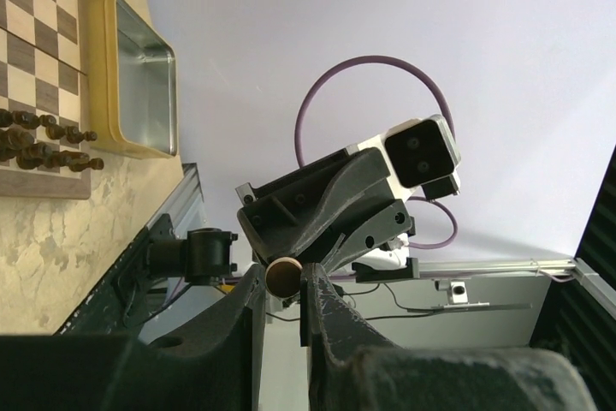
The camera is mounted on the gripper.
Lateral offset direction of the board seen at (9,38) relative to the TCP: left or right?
Left
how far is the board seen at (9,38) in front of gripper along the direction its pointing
24.5 cm
